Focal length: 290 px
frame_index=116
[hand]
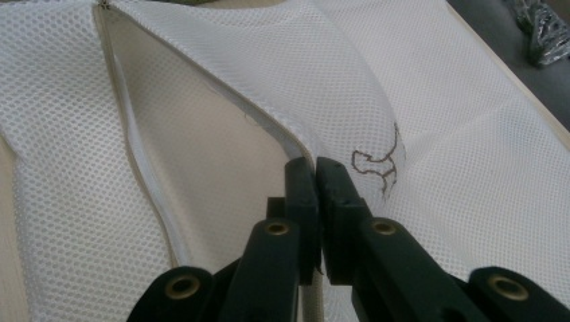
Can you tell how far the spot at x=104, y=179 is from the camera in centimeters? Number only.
19.1
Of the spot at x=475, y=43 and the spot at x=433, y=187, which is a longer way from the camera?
spot at x=475, y=43
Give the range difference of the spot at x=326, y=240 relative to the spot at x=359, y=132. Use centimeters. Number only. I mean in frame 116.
-13.9
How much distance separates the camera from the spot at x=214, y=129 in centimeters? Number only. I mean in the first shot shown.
22.8
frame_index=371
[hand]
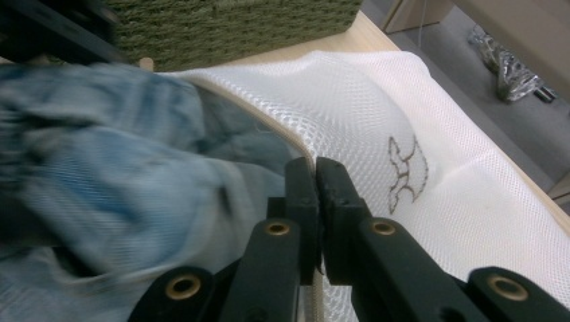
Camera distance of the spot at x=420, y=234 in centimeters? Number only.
27.2
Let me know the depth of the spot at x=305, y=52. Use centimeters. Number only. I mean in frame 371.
36.2
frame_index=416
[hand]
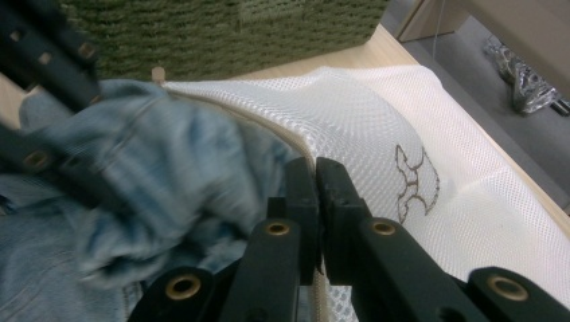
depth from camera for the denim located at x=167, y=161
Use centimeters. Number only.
14.5
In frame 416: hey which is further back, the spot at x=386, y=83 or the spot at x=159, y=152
spot at x=386, y=83
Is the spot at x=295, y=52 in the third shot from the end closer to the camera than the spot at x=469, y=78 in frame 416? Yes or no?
yes
